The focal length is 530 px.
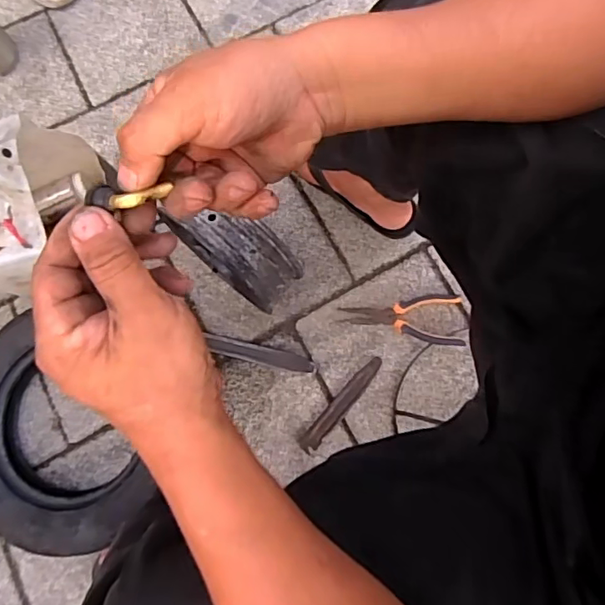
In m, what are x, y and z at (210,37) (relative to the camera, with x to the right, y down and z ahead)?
(-0.175, -0.502, 0.922)

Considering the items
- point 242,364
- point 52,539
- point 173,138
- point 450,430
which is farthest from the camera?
point 242,364

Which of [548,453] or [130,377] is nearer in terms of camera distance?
[130,377]

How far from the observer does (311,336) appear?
0.870 m

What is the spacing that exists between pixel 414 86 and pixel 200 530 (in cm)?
26.9

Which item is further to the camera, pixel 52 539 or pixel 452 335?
pixel 452 335

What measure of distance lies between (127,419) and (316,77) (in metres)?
0.210

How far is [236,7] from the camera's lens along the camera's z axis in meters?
0.921

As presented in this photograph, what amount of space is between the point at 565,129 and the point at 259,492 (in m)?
0.328

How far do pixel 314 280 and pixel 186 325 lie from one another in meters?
0.605

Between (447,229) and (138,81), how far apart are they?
0.667 meters

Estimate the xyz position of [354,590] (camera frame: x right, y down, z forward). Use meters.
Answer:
(0.025, 0.143, 0.319)

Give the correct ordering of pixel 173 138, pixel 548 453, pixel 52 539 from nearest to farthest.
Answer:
pixel 173 138, pixel 548 453, pixel 52 539

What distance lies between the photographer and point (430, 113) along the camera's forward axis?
12.89 inches

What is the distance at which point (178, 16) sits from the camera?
3.005 feet

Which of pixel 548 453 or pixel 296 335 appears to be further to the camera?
pixel 296 335

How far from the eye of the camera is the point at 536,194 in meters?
0.408

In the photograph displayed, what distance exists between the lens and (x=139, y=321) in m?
0.270

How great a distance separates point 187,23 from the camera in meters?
0.919

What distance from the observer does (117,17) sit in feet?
2.981

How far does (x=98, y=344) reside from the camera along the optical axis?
0.279 m

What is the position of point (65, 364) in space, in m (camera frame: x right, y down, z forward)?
(-0.122, 0.029, 0.277)

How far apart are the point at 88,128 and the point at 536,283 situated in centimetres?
75.7
